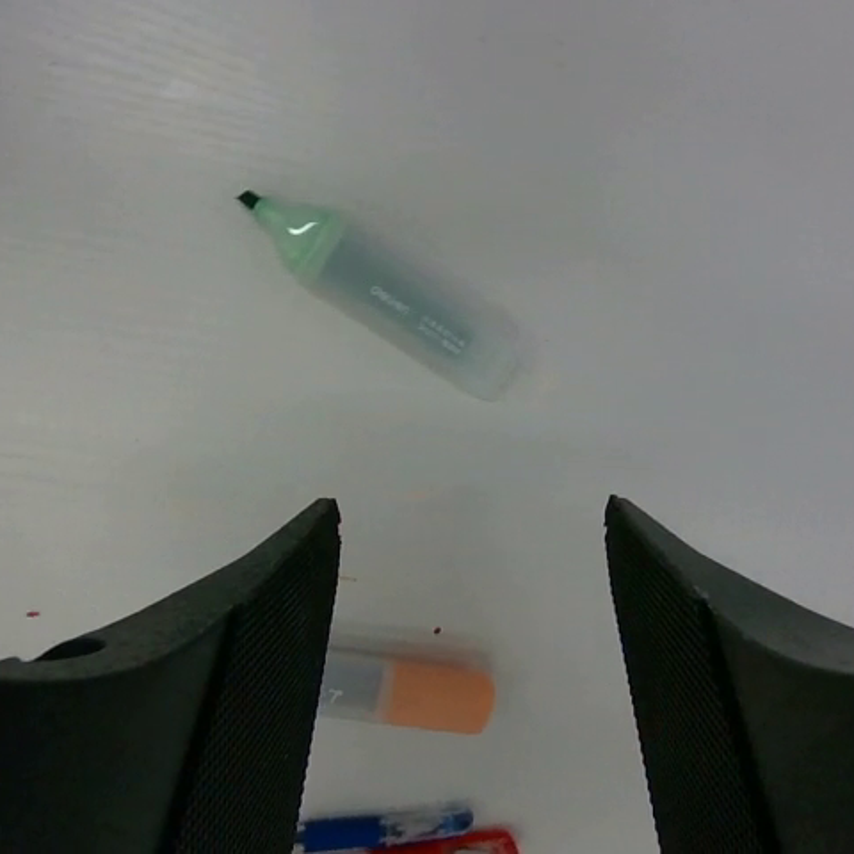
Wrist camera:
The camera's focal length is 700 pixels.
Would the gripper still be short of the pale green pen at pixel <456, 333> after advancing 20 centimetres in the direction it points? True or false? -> False.
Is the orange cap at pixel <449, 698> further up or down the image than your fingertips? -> Down.
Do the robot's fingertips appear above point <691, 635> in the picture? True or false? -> True.
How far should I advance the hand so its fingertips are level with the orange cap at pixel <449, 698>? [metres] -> Approximately 0.011 metres.
